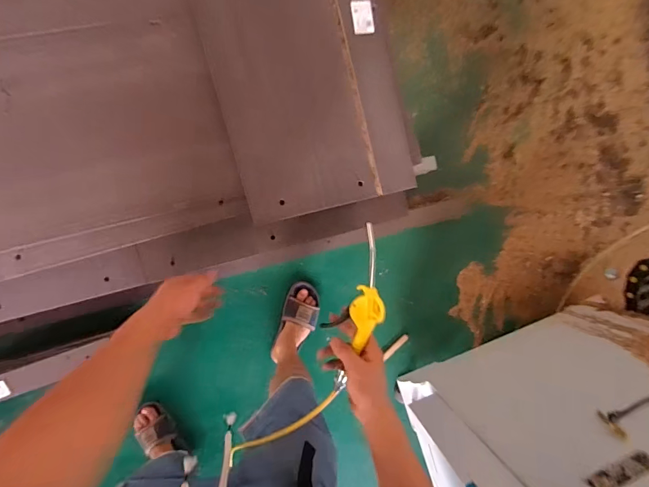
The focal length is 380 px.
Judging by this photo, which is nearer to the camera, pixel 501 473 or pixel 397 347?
pixel 501 473

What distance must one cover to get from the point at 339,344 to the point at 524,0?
150.1 centimetres

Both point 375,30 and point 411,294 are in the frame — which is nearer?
point 375,30

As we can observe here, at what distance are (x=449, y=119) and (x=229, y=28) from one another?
920 mm

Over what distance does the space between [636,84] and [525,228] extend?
0.732 m

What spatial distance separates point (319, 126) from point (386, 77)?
17.6 centimetres

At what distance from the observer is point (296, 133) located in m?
0.794

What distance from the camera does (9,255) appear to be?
2.518 ft

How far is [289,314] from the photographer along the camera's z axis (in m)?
1.327

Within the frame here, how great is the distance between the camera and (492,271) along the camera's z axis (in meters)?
1.412

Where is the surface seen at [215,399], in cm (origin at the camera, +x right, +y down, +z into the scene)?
(-36.5, 53.7, 132.3)

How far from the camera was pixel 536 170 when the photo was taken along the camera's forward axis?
4.714 ft

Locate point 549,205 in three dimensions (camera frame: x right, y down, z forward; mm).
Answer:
(905, -152, 1434)

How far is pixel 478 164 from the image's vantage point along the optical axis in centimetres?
141.2

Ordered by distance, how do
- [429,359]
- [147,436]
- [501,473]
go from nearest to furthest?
[501,473] < [147,436] < [429,359]

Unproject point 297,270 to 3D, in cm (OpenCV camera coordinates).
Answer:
(-8.6, 9.7, 132.5)

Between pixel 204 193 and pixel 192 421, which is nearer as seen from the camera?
pixel 204 193

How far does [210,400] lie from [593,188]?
1672 millimetres

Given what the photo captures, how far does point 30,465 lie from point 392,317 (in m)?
1.155

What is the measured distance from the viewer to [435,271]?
1.410 meters

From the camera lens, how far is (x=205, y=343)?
4.320 feet

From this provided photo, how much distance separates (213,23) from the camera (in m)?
0.777

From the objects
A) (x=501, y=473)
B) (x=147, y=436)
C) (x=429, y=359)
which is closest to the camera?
(x=501, y=473)
